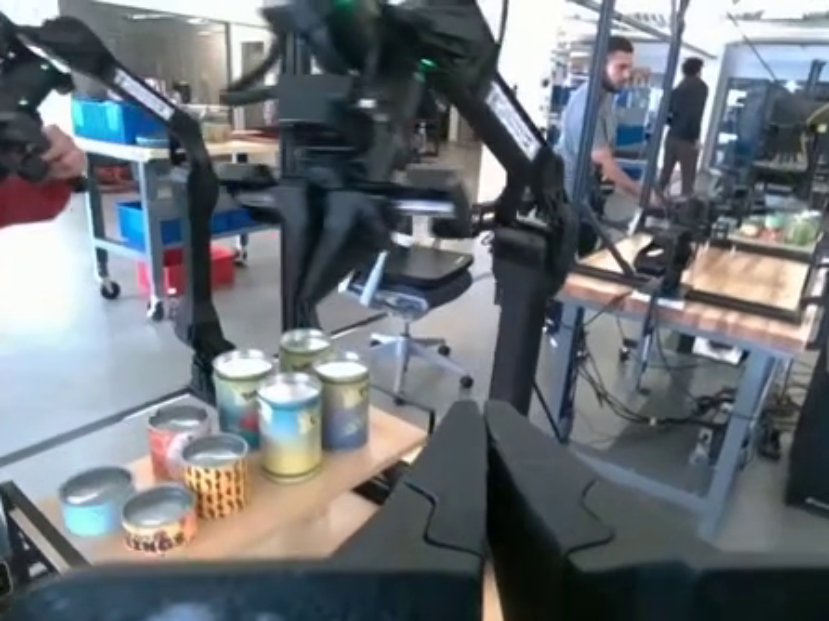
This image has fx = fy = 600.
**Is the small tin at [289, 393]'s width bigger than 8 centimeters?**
no

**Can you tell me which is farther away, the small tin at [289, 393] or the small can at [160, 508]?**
the small tin

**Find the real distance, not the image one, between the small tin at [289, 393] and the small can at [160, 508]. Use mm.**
160 millimeters

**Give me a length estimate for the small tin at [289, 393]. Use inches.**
4.6 inches

